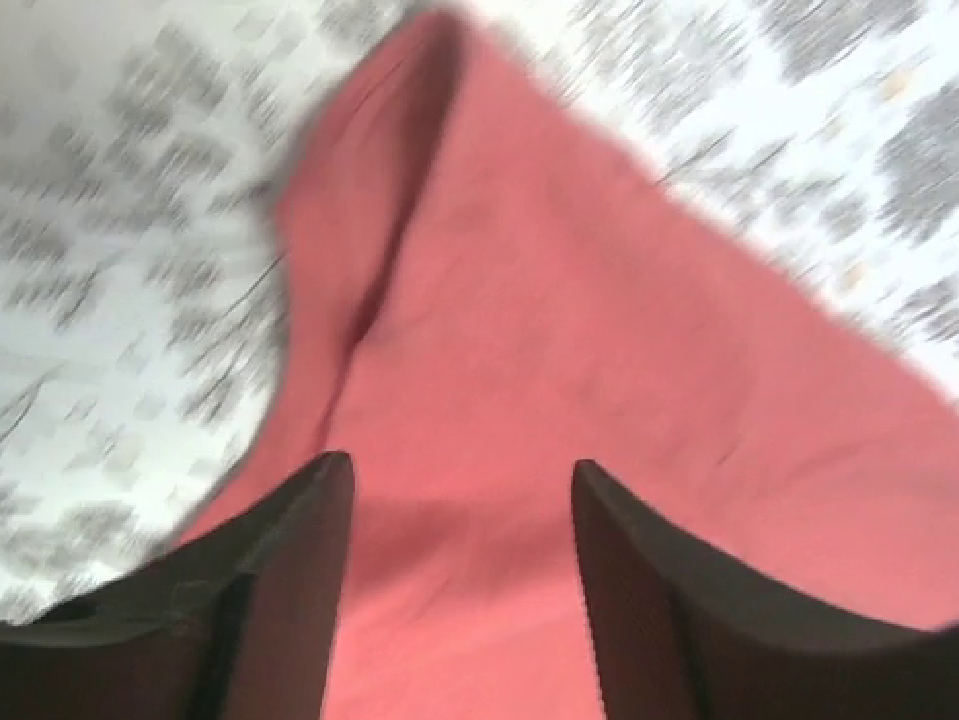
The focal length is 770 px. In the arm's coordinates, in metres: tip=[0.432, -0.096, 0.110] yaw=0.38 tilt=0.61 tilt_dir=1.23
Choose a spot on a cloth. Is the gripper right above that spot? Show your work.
Cloth: pixel (509, 311)
Going straight down, the gripper lands at: (327, 321)
Offset right in the picture ≈ 0.059 m
Offset up in the picture ≈ -0.004 m
Picture right, in the arm's axes = (cos(yaw), sin(yaw)) = (cos(0.38), sin(0.38)) = (0.929, 0.371)
Picture up, in the arm's axes = (-sin(yaw), cos(yaw)) = (-0.371, 0.929)
Move = offset right * picture right + offset up * picture up = 0.059 * (0.929, 0.371) + (-0.004) * (-0.371, 0.929) = (0.056, 0.018) m
New position = tip + move = (0.432, -0.096) + (0.056, 0.018) = (0.488, -0.078) m
Length of the move = sqrt(0.056^2 + 0.018^2) = 0.059 m
Lined up (within 0.02 m)? 0.059 >= 0.02, so no
